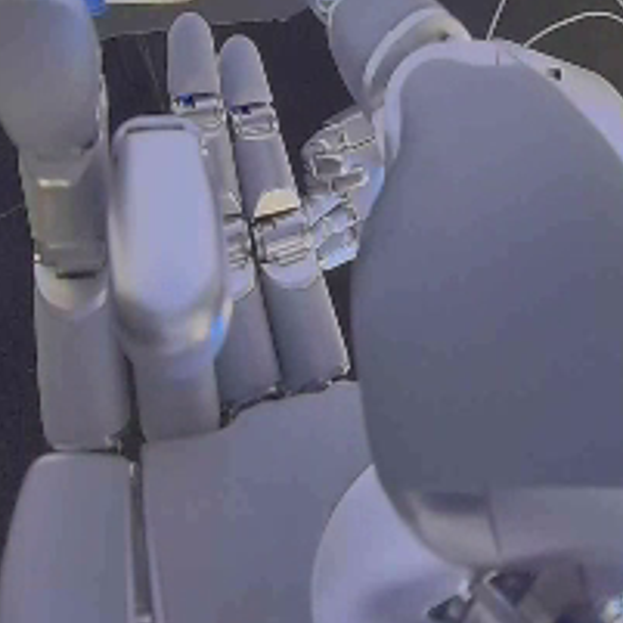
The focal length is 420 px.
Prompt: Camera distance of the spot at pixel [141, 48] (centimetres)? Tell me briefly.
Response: The spot at pixel [141, 48] lies at roughly 90.3 cm from the camera.

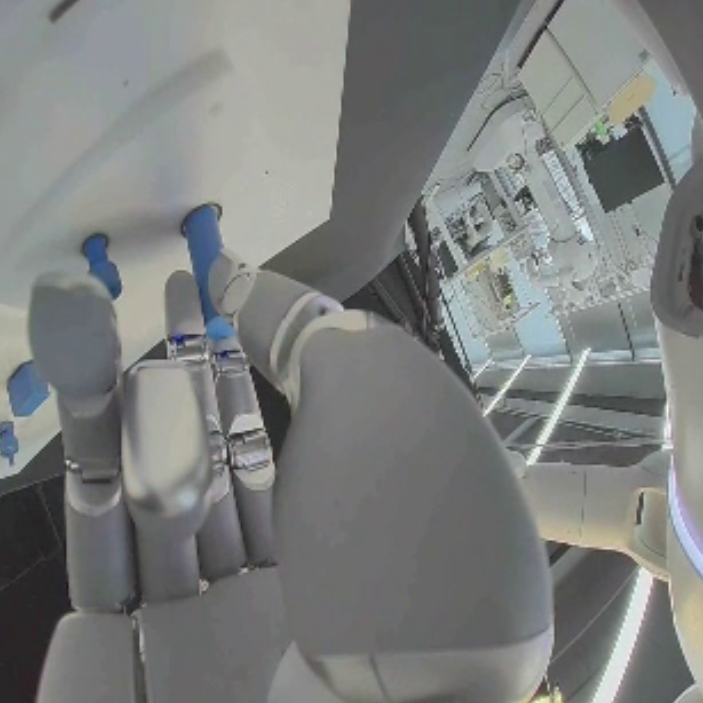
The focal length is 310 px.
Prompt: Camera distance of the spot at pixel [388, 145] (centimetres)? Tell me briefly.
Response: The spot at pixel [388, 145] lies at roughly 21.1 cm from the camera.

